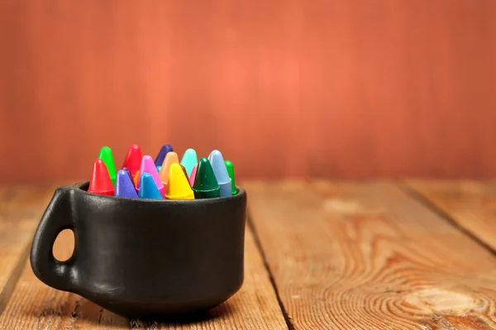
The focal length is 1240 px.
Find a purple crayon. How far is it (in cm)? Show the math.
Location: (152, 171)
Edges: (143, 156), (162, 196)
Span in pixels = √((162 - 143)² + (196 - 156)²) = 44 px
True span ≈ 2.1 cm
Distance = focal length · true span / span in pixels = 1240 · 2.1 / 44 = 59.2 cm
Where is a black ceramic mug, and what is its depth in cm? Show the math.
Location: (145, 251)
Edges: (32, 245), (242, 256)
Span in pixels = √((242 - 32)² + (256 - 245)²) = 210 px
True span ≈ 10.0 cm
Distance = focal length · true span / span in pixels = 1240 · 10.0 / 210 = 59.0 cm
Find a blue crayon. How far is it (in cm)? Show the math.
Location: (221, 172)
Edges: (213, 150), (228, 195)
Span in pixels = √((228 - 213)² + (195 - 150)²) = 47 px
True span ≈ 2.3 cm
Distance = focal length · true span / span in pixels = 1240 · 2.3 / 47 = 60.7 cm
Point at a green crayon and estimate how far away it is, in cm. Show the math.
Location: (205, 181)
Edges: (202, 157), (207, 198)
Span in pixels = √((207 - 202)² + (198 - 157)²) = 41 px
True span ≈ 1.9 cm
Distance = focal length · true span / span in pixels = 1240 · 1.9 / 41 = 57.5 cm
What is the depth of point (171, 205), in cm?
57.9
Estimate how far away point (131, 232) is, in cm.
58.2
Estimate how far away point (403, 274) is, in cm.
72.5
